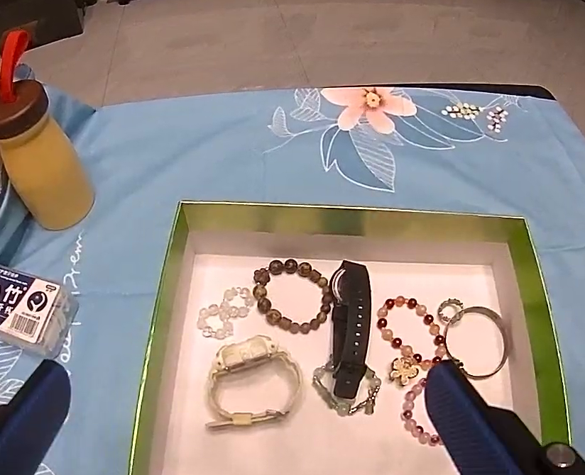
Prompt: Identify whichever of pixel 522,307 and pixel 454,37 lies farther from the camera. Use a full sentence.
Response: Looking at pixel 522,307 and pixel 454,37, the one further back is pixel 454,37.

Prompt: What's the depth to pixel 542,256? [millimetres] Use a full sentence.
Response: Along the camera's viewing axis, pixel 542,256 is 385 mm out.

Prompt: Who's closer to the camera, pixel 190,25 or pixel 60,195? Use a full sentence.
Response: Of pixel 190,25 and pixel 60,195, nearest the camera position is pixel 60,195.

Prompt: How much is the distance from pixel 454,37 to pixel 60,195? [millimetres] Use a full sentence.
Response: The real-world distance between pixel 454,37 and pixel 60,195 is approximately 1582 mm.

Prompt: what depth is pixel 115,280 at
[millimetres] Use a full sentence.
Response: The distance between the lens and pixel 115,280 is 354 mm.

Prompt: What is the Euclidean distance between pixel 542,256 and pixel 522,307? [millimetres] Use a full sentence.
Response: The segment joining pixel 542,256 and pixel 522,307 has a length of 106 mm.

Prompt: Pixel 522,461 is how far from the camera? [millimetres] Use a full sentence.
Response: The camera depth at pixel 522,461 is 70 mm.

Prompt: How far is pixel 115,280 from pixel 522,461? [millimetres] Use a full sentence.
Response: In the real scene, pixel 115,280 and pixel 522,461 are separated by 347 mm, point to point.

